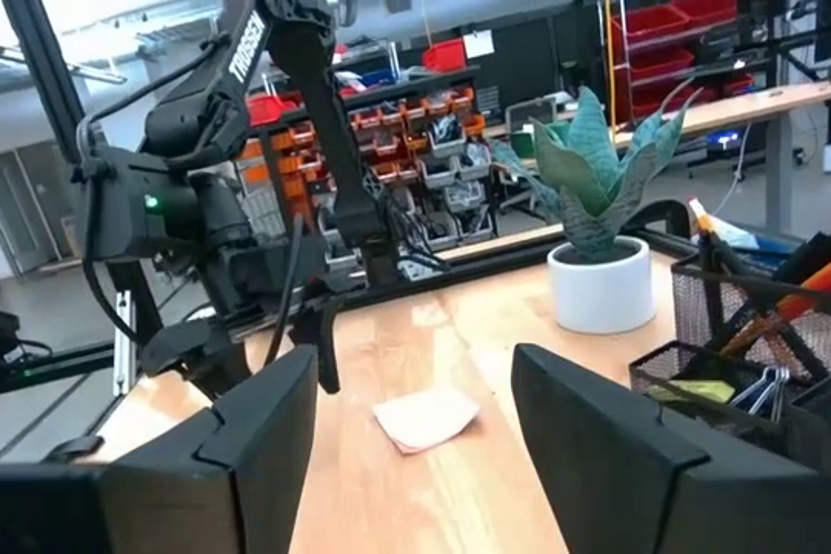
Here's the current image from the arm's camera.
[request] How far away is the dark organizer at (773, 347) from the hand's fingertips, in mm?
[reply] ~344 mm
